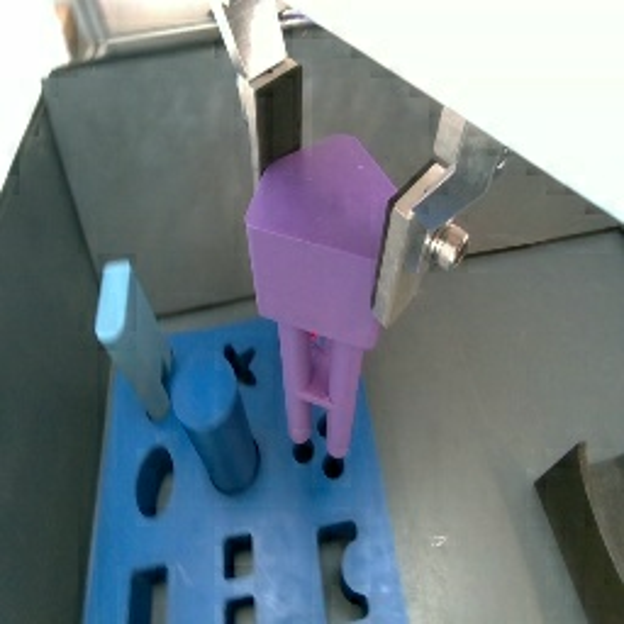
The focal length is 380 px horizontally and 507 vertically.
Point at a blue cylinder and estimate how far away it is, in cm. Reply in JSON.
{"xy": [205, 400], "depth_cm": 23.5}
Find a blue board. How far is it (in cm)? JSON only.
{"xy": [191, 547], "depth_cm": 29.2}
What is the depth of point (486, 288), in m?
0.452
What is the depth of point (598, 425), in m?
0.373
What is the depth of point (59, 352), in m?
0.359
